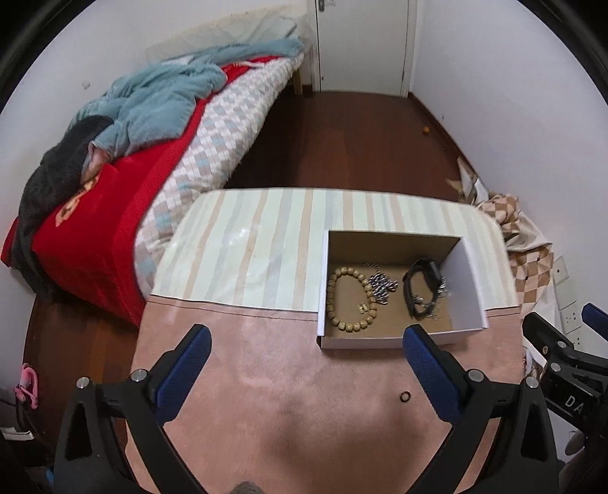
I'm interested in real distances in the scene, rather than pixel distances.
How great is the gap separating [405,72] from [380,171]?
1.46m

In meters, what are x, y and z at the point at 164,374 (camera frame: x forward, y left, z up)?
(0.065, 0.051, -0.042)

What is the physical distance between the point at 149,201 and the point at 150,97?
19.33 inches

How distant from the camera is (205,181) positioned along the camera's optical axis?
451 mm

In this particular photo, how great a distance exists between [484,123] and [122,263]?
154.0 cm

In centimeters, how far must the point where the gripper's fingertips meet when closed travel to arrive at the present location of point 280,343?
15.4

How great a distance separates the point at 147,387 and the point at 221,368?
219mm

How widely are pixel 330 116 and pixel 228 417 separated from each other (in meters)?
1.79

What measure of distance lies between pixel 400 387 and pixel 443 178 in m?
1.24

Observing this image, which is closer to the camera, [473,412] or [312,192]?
[473,412]

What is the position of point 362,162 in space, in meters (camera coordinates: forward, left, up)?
(1.160, -0.306, 0.515)

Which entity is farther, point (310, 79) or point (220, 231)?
point (310, 79)

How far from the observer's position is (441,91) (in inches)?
45.62

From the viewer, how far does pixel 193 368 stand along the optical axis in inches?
3.26

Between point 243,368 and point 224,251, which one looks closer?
point 243,368

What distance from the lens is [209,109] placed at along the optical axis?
583mm

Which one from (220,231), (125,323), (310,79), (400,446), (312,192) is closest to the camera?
(400,446)

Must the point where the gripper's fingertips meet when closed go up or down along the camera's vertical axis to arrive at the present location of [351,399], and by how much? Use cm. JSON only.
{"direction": "down", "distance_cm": 12.5}

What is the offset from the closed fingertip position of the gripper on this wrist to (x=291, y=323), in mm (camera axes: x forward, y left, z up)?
(148, 17, -46)

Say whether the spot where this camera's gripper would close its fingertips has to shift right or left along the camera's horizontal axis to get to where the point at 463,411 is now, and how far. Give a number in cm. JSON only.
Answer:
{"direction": "right", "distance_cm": 5.0}

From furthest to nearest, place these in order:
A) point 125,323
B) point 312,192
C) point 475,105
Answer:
point 475,105
point 125,323
point 312,192

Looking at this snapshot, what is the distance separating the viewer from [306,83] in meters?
1.79

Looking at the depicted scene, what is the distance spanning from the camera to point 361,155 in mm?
1194

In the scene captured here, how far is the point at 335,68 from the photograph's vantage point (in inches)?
63.68

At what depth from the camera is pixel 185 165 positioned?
0.44 metres

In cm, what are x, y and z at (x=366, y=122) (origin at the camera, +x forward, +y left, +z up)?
(142.7, -43.3, 97.1)

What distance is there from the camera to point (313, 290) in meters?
0.30
